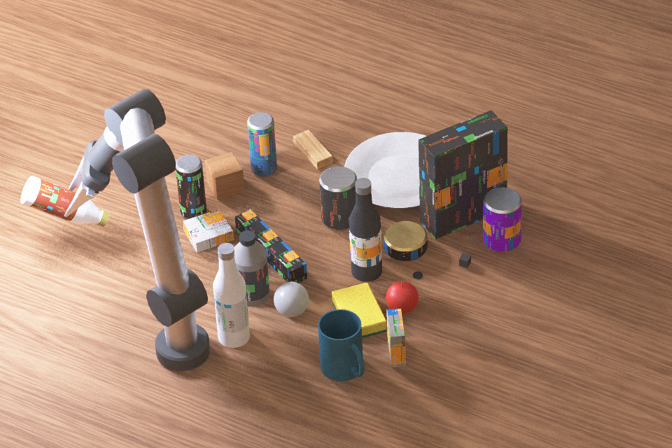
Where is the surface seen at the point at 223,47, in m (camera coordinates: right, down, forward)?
(-0.239, -0.375, 5.582)

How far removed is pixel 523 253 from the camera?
5091mm

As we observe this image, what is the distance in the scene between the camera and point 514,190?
506.1cm

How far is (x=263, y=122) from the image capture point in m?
5.197

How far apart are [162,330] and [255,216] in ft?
1.124

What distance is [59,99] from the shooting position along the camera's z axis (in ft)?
17.974

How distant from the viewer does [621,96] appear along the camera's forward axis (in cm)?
541.9

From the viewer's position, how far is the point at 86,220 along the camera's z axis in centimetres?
503.9

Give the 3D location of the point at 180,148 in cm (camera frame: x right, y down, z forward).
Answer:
(-31.7, -15.4, 535.2)

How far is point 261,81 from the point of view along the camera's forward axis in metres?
5.496

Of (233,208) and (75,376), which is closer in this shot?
(75,376)

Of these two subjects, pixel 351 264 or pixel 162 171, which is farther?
pixel 351 264

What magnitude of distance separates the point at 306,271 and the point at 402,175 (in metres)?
0.343

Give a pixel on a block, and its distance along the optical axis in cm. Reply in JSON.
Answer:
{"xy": [313, 149], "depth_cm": 530.4}

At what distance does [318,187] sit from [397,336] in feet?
1.737

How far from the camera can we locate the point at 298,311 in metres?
4.957

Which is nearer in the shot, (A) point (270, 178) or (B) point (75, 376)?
(B) point (75, 376)

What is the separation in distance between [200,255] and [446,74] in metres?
0.722
